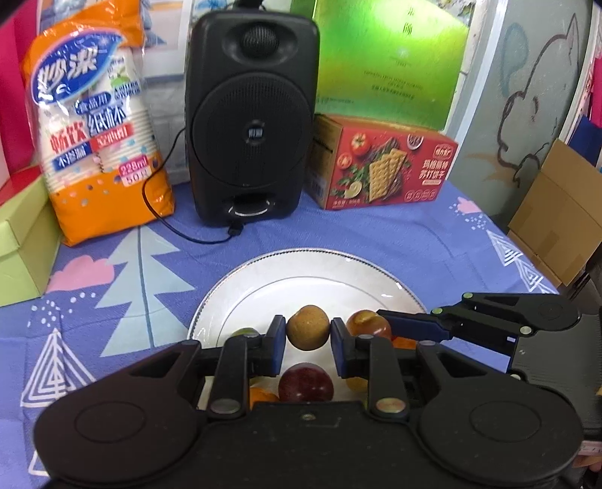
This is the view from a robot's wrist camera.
**Question:** What's the z-distance of the spot at (167, 229) from the camera?
Options: 27.8 cm | 108.6 cm | 55.0 cm | 14.1 cm
**Answer:** 27.8 cm

**Question:** Distance of the spot at (187, 378) from the lens?
Options: 12.7 cm | 7.5 cm | 4.4 cm | 2.6 cm
**Answer:** 7.5 cm

**Question:** How distant is the spot at (186, 272) from the spot at (348, 34)?
Options: 21.0 cm | 31.3 cm
**Answer:** 31.3 cm

